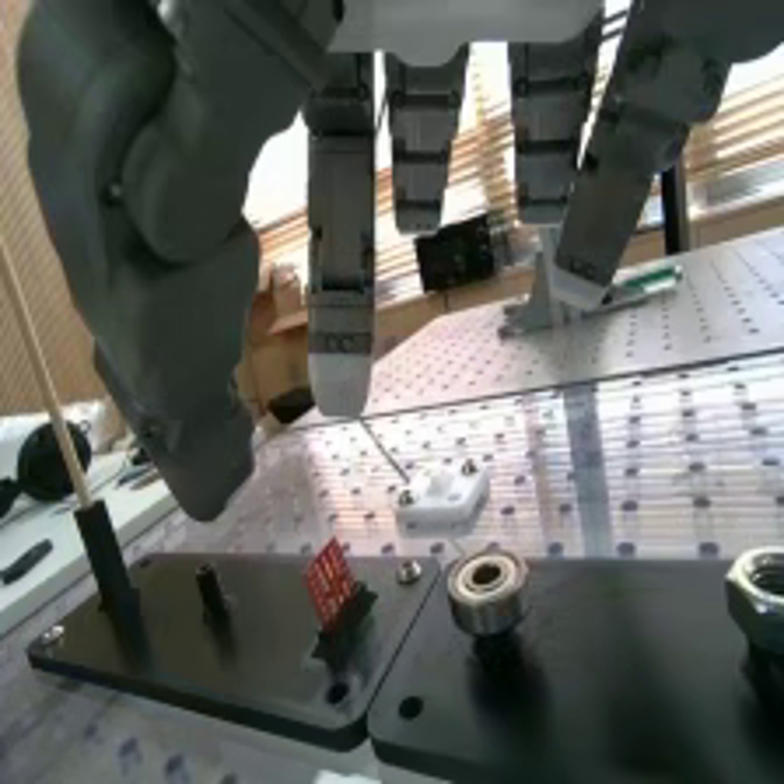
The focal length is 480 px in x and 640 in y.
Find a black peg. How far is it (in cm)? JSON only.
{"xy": [211, 589], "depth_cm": 20.4}
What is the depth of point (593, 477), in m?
0.220
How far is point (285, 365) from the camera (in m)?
3.455
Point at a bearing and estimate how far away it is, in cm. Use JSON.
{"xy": [488, 593], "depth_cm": 13.6}
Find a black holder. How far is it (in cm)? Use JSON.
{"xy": [348, 628], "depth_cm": 16.7}
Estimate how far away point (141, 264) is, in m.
0.070
